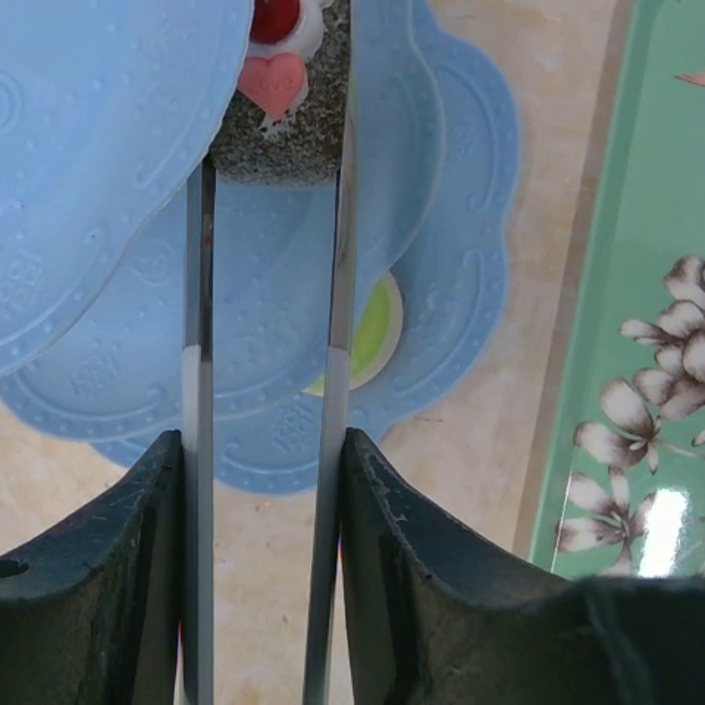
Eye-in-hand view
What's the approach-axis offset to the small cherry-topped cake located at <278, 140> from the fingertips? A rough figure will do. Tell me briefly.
48 millimetres forward.
